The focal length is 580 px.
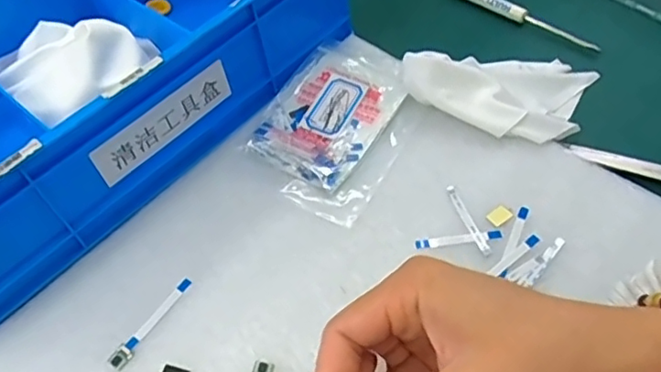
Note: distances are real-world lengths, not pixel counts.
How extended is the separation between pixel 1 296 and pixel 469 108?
0.31 m

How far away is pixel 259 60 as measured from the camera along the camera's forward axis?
1.308ft

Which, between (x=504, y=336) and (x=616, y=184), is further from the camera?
(x=616, y=184)

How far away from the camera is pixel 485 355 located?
0.684ft

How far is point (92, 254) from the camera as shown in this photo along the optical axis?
0.36 meters

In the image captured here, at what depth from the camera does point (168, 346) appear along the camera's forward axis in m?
0.32

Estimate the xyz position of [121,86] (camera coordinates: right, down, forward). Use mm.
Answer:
(-116, -55, 322)

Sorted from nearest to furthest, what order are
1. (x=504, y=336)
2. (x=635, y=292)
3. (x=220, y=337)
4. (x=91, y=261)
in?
(x=504, y=336)
(x=635, y=292)
(x=220, y=337)
(x=91, y=261)

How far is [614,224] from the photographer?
34.0 cm

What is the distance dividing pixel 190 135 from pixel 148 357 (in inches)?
5.71

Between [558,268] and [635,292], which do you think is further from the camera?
[558,268]

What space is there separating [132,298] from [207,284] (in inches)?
1.72

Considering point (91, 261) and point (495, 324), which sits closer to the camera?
point (495, 324)

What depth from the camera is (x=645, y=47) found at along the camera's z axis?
436mm

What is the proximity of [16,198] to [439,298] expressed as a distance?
0.22 m

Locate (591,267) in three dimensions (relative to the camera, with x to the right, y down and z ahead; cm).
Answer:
(14.9, 4.6, 32.9)

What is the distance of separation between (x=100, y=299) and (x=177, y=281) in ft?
0.15

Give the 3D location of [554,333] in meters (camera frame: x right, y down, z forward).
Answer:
(0.084, 0.055, 0.216)

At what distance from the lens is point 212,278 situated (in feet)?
1.11

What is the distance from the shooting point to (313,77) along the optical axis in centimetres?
41.6

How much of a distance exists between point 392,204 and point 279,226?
7.1 centimetres

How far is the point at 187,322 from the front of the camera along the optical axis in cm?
32.4

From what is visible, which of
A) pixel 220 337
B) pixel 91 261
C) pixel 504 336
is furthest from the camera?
pixel 91 261
